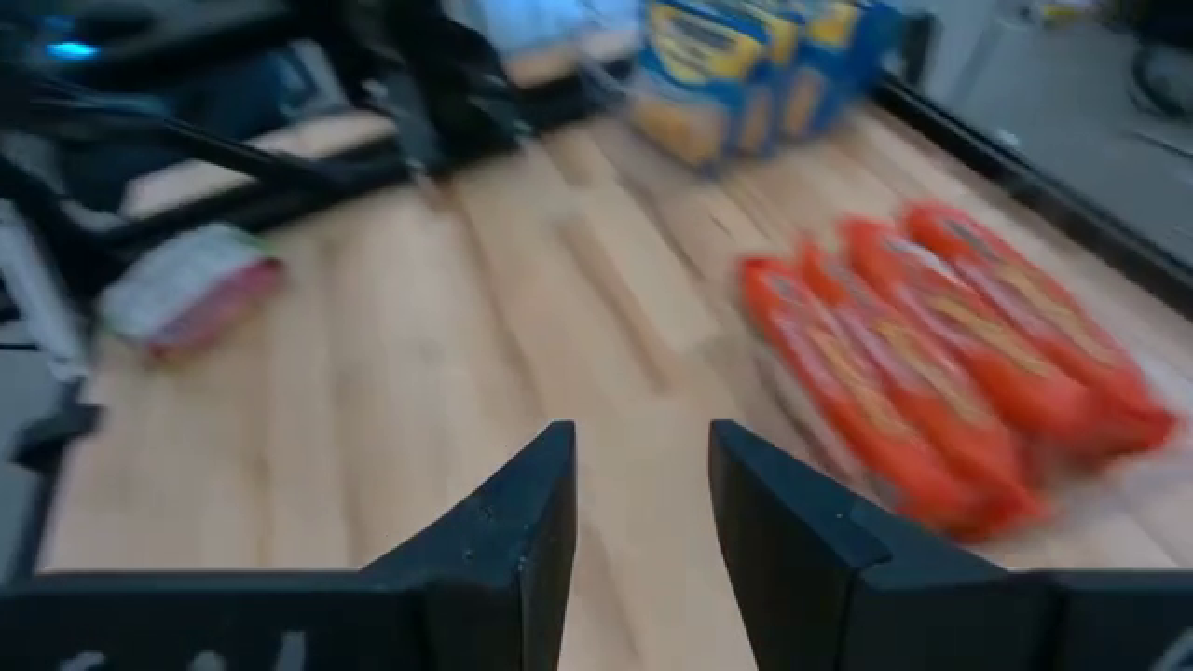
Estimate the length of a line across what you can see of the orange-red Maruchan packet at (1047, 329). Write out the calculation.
Real size ≈ 13.3 cm
Edges: (951, 207), (1142, 450)
Apparent size = √((1142 − 951)² + (450 − 207)²) = 309 px
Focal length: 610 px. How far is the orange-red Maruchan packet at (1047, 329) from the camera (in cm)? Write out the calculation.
Distance from the camera = focal length × real size / apparent size = 610 × 13.3 / 309 = 26.3 cm
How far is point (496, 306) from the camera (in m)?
0.462
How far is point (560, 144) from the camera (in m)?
0.584
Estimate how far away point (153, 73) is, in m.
0.768
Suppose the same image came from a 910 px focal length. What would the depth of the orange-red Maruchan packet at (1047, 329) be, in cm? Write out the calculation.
Distance from the camera = focal length × real size / apparent size = 910 × 13.3 / 309 = 39.2 cm
